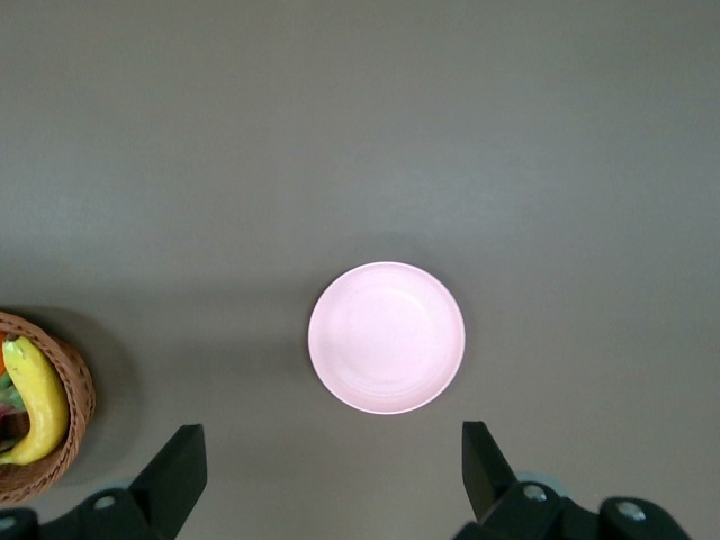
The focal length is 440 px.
From this vantage point, how far off is the point at [358, 189]?
(a) 56 centimeters
(b) 33 centimeters
Answer: a
How far from the camera would you say the point at [164, 180] is?
(a) 9 centimeters
(b) 30 centimeters
(c) 16 centimeters
(d) 56 centimeters
Answer: d
At what distance from the camera does the point at [232, 493] appear?
(a) 60 centimeters
(b) 110 centimeters
Answer: a
